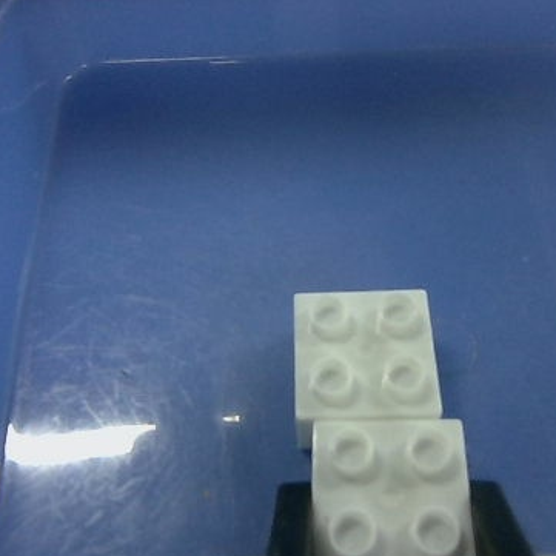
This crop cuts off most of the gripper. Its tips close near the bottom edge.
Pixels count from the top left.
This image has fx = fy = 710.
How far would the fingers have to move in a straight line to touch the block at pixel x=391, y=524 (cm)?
2.2
